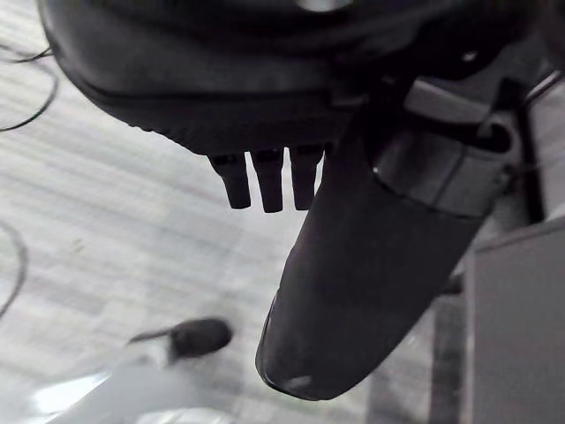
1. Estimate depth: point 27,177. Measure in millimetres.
554 mm
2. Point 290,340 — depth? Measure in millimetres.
81 mm
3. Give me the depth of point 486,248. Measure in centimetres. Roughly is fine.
42 cm
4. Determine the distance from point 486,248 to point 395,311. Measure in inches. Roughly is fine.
18 in
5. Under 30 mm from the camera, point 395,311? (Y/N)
N
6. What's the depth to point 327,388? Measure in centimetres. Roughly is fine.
9 cm
